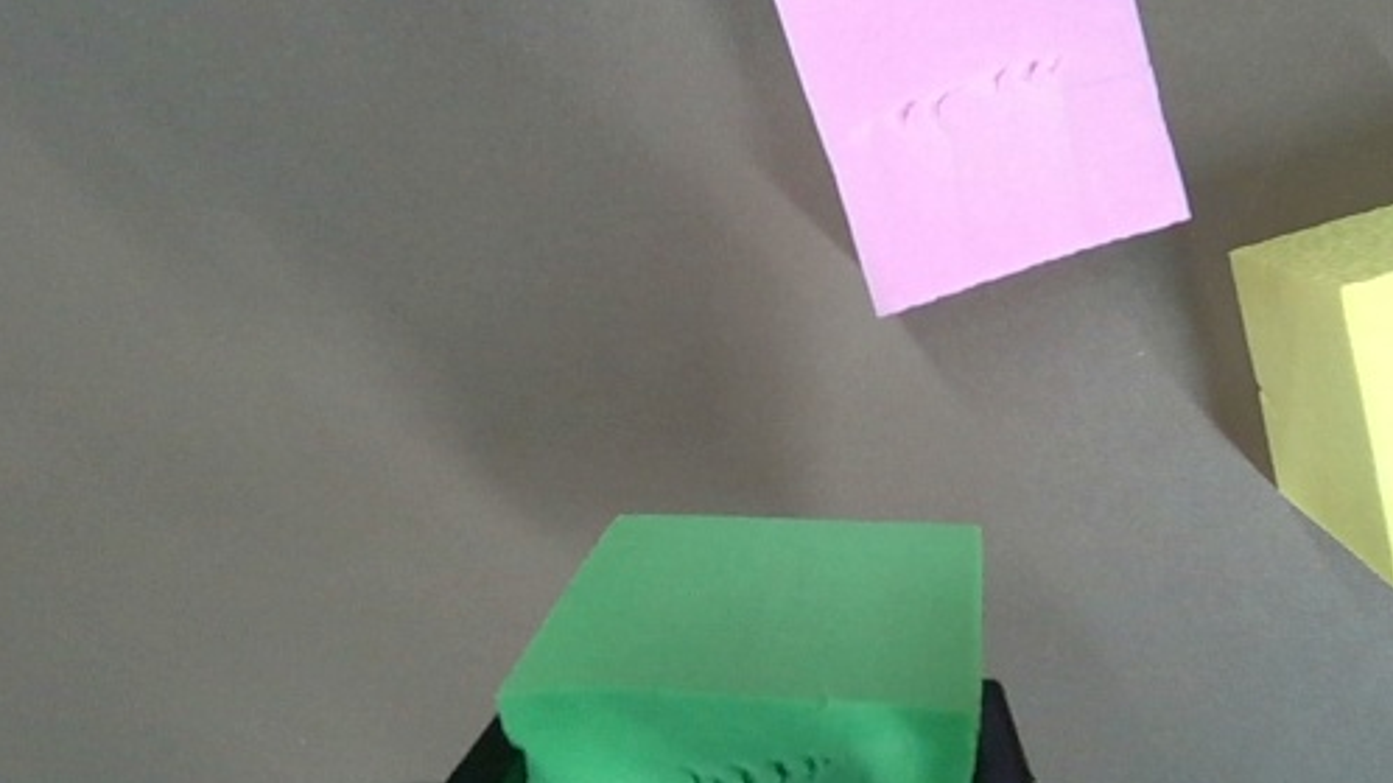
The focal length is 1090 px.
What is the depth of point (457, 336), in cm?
26.4
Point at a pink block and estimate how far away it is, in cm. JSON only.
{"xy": [974, 68], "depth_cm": 19.0}
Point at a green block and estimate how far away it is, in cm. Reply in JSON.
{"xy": [739, 706], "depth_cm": 12.8}
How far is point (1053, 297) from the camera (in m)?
0.259
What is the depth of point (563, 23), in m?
0.248
